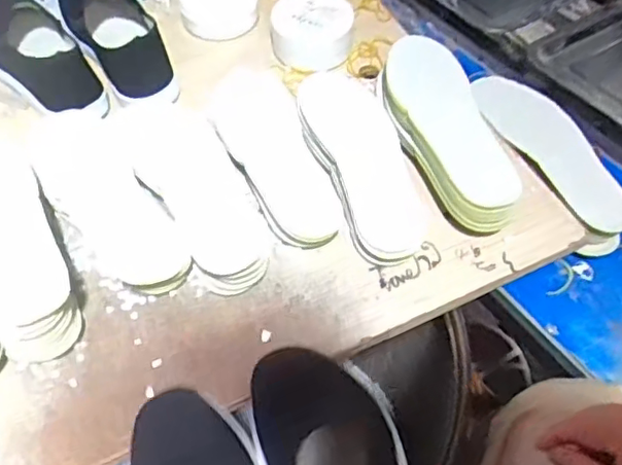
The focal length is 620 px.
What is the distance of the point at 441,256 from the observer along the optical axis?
25.06 inches

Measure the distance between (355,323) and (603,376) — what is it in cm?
25.4

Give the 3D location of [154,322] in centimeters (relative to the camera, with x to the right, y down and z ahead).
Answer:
(-14.8, 8.6, 58.6)

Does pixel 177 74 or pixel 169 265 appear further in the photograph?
pixel 177 74

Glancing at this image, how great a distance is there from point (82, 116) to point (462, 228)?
0.440 meters

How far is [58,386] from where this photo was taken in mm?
551

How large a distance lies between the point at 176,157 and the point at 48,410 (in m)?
0.275

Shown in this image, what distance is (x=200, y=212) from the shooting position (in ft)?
2.008

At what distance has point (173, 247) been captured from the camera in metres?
0.588

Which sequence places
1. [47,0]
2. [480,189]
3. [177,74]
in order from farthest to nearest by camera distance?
1. [47,0]
2. [177,74]
3. [480,189]

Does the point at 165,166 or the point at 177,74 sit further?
the point at 177,74

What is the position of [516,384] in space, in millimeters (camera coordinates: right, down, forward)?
(379, 280, 1137)

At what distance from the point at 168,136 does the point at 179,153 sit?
0.044 meters

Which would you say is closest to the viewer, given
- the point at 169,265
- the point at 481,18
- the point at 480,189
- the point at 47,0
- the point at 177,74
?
the point at 169,265

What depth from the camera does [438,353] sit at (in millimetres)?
699

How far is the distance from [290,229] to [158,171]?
0.487 feet

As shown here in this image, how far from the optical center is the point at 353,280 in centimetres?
61.8

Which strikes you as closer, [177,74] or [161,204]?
[161,204]

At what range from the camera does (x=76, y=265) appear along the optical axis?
0.616 metres

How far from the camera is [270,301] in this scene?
60.1 cm

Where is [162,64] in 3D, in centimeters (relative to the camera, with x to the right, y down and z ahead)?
(-18.2, -20.5, 75.2)

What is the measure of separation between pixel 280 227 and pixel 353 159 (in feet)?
0.358

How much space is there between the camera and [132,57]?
2.410ft
